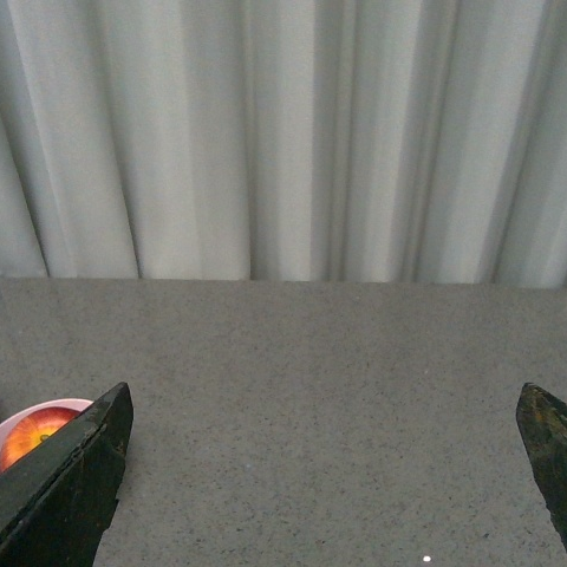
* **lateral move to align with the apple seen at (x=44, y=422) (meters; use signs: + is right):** -0.20
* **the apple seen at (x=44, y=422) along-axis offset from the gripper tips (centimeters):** 21
